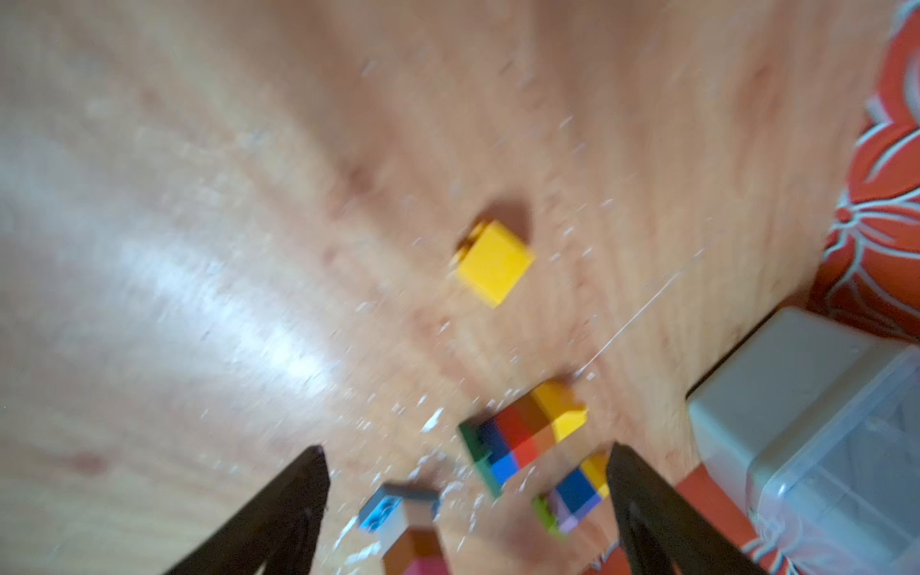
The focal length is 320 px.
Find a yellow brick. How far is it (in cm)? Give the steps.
Location: (496, 260)
Edges: (470, 287), (512, 233)
Apparent span = sqrt((512 - 470)^2 + (287 - 233)^2) = 68 px
True span ≈ 3.5 cm
Distance from the camera = focal length * true span / apparent span = 320 * 3.5 / 68 = 16.5 cm
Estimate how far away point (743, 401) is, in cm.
38.7
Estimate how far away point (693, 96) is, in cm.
20.6
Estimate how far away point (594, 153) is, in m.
0.193
